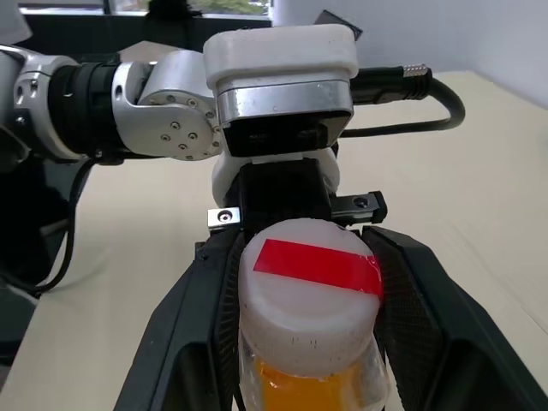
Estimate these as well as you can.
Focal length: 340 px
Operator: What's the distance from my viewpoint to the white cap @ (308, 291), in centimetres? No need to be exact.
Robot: Around 8 centimetres
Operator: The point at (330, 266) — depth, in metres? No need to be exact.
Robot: Around 0.08 metres
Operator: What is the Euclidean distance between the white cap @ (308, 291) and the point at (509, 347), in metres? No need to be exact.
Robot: Around 0.04 metres
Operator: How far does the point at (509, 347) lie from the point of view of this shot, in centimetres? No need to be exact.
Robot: Around 6 centimetres
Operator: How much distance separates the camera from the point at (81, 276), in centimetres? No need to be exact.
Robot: Around 28 centimetres
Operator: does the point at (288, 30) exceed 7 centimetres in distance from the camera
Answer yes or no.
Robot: Yes
